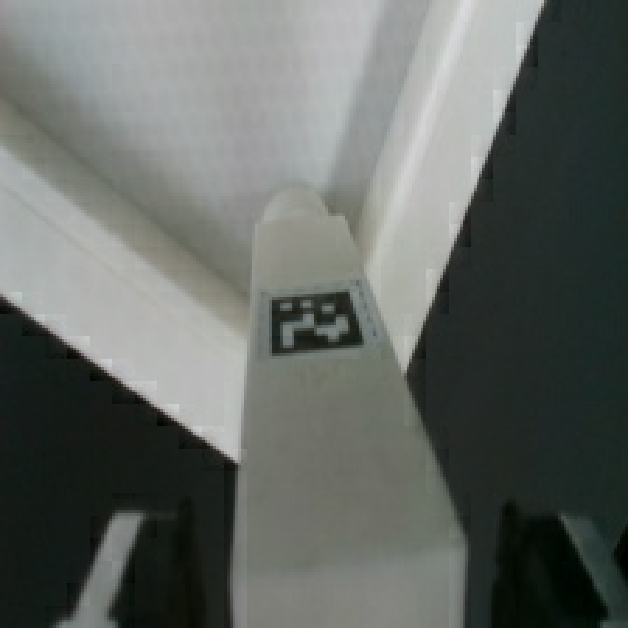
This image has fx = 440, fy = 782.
Input: I'd like the distance from the camera to the point at column 536, row 60.
Output: 18.3 centimeters
Input: Say the depth of the point at column 46, row 402.
Output: 18.5 centimeters
Input: Estimate the camera's range to the point at column 478, row 284.
Output: 20.1 centimeters
Input: what's the real distance the point at column 478, row 284 to the point at column 46, row 402
Output: 18.8 centimeters
Input: Distance from the point at column 536, row 60 to the point at column 113, row 194?
Output: 17.1 centimeters
Input: Compute the norm of the vector from the point at column 9, row 332 to the point at column 222, row 416.
Output: 9.0 centimeters
Input: Given 33 centimeters, is the point at column 113, row 194 nearer the camera than that? (Y/N)
Output: Y
